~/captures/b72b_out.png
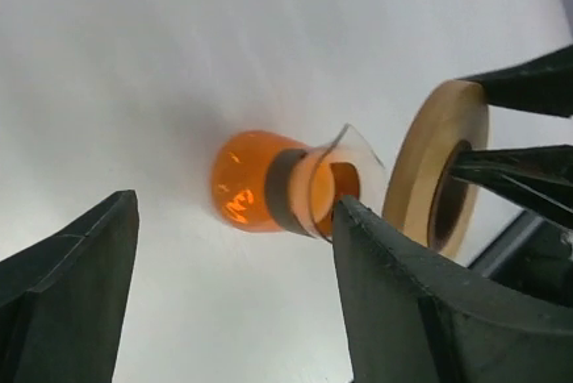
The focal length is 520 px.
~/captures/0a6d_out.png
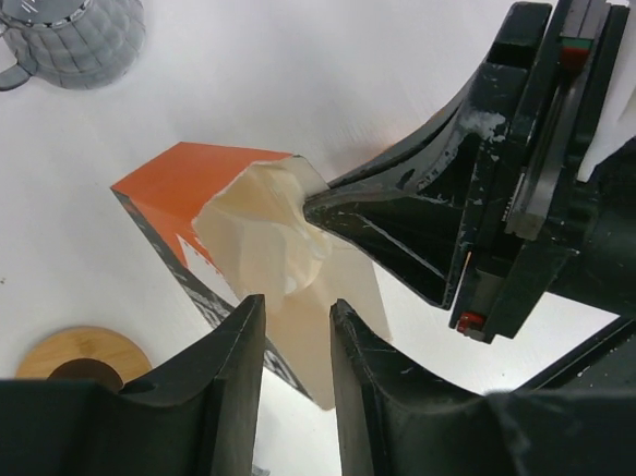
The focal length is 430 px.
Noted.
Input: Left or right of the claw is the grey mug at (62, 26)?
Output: left
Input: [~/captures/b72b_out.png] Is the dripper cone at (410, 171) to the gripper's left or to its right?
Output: right
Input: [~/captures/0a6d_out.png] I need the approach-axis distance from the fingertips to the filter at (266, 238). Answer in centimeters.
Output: approximately 5.1 cm
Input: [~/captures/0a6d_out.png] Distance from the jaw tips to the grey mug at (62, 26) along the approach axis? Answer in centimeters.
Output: approximately 21.2 cm
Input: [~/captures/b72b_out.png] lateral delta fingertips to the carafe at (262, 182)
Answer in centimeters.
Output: right: 2.3 cm
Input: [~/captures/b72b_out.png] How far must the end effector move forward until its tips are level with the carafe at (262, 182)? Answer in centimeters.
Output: approximately 14.7 cm
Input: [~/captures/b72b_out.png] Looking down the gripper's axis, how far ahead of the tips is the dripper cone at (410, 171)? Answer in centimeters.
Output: approximately 5.3 cm
